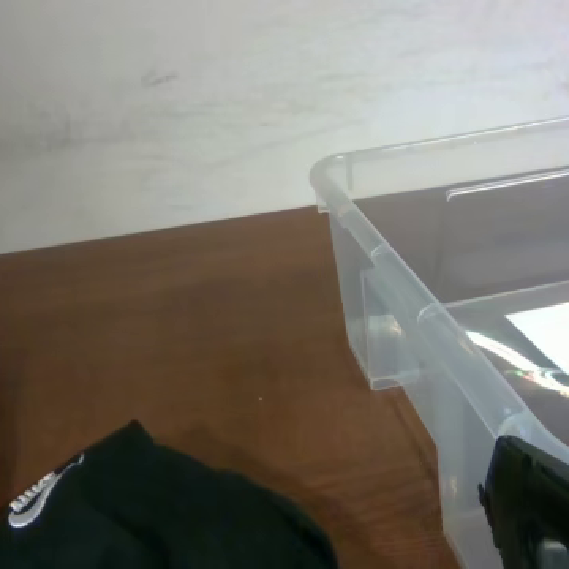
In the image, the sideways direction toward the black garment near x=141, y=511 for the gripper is left.
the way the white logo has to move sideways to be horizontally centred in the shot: right.
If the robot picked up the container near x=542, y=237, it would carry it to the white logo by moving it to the left in the frame.
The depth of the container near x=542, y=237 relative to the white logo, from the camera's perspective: farther.
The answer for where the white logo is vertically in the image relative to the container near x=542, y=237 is down.
